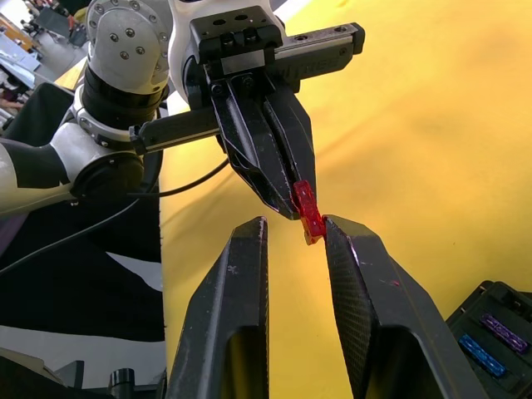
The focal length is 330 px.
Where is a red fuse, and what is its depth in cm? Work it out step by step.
Location: (308, 213)
Edges: (300, 180), (318, 241)
Apparent span = √((318 − 300)² + (241 − 180)²) = 64 px
True span ≈ 2.0 cm
Depth = focal length × true span / apparent span = 330 × 2.0 / 64 = 10.3 cm
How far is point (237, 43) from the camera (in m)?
0.134
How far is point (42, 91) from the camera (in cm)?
79.1
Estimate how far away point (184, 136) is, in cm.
15.8
